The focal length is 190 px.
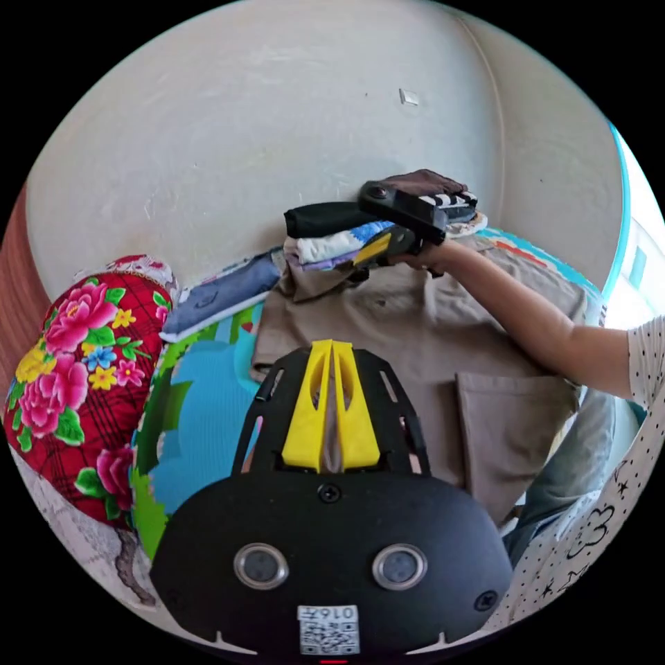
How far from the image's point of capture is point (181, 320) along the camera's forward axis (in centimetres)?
54.3

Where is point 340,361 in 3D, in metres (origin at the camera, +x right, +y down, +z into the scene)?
(0.003, 0.012, 0.106)

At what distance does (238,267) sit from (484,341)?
1.06 metres

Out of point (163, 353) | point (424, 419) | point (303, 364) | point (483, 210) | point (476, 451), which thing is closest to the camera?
point (303, 364)

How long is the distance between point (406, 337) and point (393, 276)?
258 millimetres

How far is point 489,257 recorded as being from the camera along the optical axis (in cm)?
55.0

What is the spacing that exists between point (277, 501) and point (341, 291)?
52.7cm

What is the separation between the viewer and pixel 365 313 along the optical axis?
1.502ft

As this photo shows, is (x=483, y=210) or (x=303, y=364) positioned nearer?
(x=303, y=364)

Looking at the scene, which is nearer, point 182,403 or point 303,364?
point 303,364

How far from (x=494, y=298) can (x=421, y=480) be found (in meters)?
0.36

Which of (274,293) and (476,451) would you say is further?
(274,293)

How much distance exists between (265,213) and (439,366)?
1001 millimetres

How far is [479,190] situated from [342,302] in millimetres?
1908

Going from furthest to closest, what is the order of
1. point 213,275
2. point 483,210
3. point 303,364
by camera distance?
point 483,210 > point 213,275 > point 303,364

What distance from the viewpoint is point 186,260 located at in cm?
78.4

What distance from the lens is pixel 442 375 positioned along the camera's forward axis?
306 mm

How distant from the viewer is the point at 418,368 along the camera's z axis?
1.071ft

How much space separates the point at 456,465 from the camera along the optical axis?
0.20m

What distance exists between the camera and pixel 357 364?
100mm

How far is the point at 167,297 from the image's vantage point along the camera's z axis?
24.19 inches

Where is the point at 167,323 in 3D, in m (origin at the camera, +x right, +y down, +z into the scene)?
(-0.574, -0.055, 0.518)

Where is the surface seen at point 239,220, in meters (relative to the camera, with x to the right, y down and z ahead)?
(-0.476, -0.589, 0.791)
